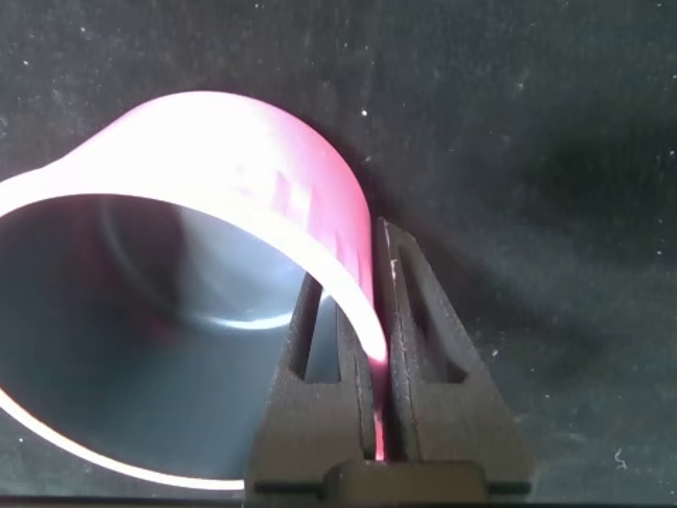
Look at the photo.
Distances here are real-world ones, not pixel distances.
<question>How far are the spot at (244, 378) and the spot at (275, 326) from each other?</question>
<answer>Around 1.7 cm.</answer>
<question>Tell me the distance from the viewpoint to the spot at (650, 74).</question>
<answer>10.8 cm or so.</answer>
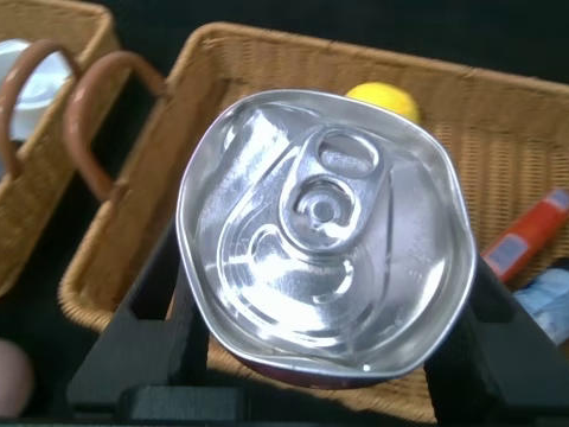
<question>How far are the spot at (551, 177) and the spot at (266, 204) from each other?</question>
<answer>Around 39.1 cm.</answer>
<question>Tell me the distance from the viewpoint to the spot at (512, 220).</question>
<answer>35.6 cm or so.</answer>
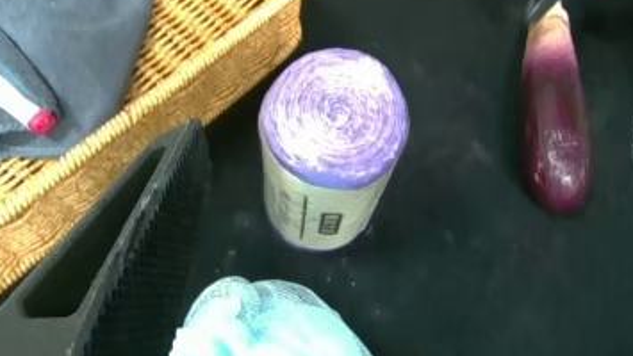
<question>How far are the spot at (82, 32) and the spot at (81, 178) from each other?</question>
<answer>Around 9.8 cm.</answer>
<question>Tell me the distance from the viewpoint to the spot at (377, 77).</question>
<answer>24.6 cm or so.</answer>
